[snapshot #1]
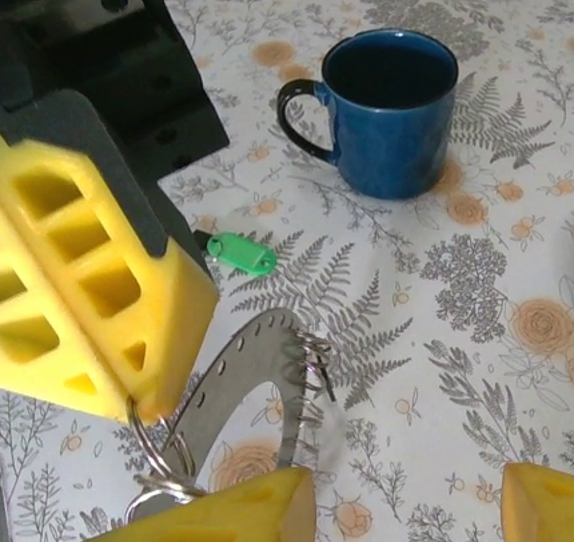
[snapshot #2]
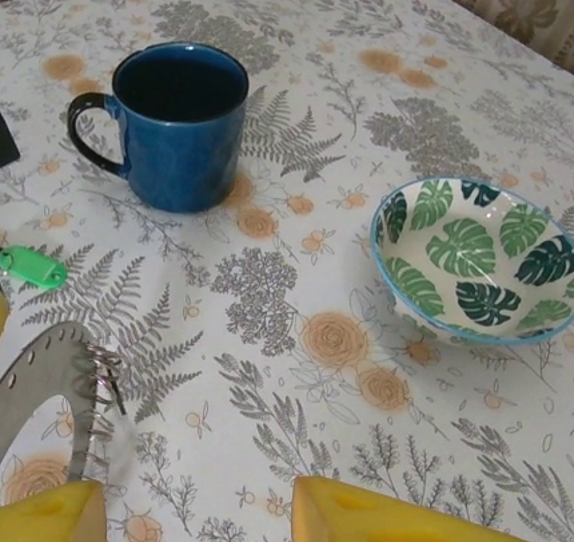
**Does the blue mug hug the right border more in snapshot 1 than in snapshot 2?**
yes

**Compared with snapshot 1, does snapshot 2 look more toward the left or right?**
right

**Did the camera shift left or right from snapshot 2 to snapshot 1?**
left

